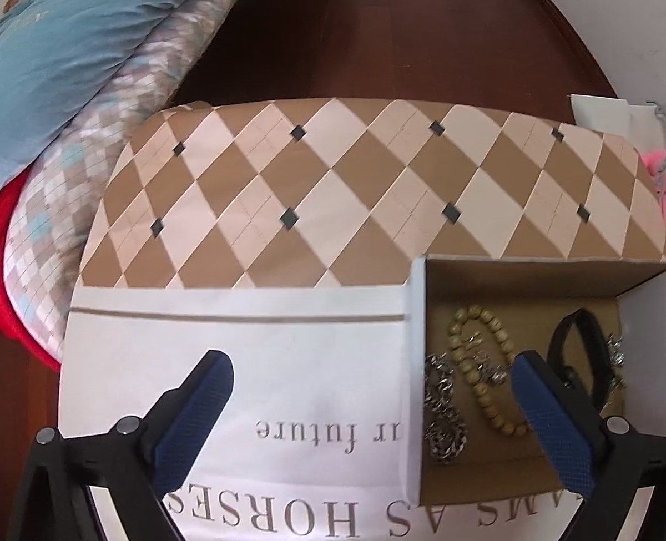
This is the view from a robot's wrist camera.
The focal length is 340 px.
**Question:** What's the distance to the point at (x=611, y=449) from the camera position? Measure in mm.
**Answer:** I'd say 52 mm.

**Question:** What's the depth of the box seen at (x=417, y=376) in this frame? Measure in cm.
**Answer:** Around 14.1 cm.

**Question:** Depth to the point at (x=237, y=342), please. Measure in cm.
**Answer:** 22.7 cm from the camera.

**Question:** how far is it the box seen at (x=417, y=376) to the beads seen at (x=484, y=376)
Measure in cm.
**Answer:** My estimate is 8.4 cm.

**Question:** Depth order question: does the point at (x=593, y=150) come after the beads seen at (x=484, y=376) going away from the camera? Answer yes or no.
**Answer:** yes

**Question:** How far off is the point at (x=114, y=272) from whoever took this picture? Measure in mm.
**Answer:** The point at (x=114, y=272) sits about 257 mm away.

